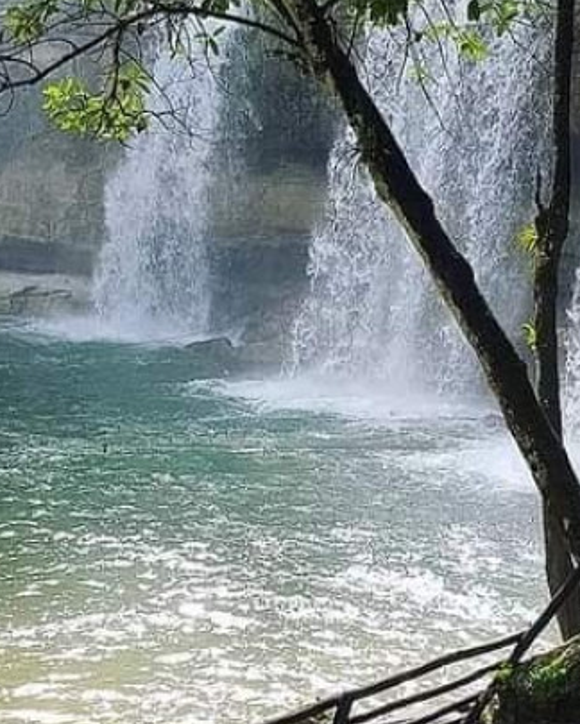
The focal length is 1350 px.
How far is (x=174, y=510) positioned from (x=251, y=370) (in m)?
10.7

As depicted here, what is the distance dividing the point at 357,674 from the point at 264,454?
8.28 m

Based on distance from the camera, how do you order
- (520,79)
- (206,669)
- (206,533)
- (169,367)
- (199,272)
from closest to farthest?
1. (206,669)
2. (206,533)
3. (520,79)
4. (169,367)
5. (199,272)

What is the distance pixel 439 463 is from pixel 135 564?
5.59 m

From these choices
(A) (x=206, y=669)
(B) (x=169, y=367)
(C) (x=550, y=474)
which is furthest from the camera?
(B) (x=169, y=367)

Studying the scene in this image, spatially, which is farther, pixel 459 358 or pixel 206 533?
pixel 459 358

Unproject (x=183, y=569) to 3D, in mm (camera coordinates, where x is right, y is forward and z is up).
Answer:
(-1016, 12831, -1981)

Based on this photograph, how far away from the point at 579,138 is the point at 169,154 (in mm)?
12204

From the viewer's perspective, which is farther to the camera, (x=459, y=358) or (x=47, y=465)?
(x=459, y=358)

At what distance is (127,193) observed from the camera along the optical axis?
3218cm

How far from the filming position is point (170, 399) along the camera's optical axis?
22534 mm

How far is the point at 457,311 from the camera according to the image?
7.02 metres

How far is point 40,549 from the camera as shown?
1362 cm

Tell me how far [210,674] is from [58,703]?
1181 mm

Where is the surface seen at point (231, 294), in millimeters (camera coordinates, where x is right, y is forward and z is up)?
(-1333, 30940, 1543)

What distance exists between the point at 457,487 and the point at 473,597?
168 inches

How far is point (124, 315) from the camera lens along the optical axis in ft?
105

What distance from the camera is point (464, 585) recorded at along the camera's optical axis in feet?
39.6

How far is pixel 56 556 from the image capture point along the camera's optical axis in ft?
43.8

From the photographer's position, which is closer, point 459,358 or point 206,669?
point 206,669

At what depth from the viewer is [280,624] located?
11.2 m

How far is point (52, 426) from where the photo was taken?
2027cm

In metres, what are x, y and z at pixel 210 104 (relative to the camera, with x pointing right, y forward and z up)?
(-1.73, 29.38, 5.56)
